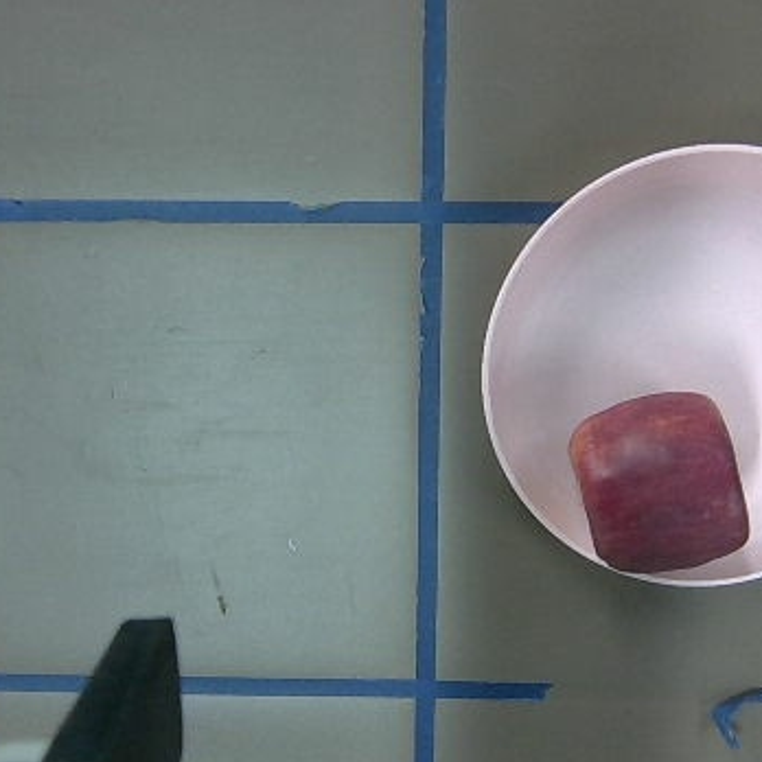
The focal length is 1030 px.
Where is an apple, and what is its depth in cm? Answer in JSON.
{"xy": [651, 458], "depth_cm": 40.8}
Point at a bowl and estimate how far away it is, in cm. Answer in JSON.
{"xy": [730, 272], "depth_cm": 45.9}
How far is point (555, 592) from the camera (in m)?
0.500
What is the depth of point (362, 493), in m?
0.491
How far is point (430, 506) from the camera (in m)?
0.492
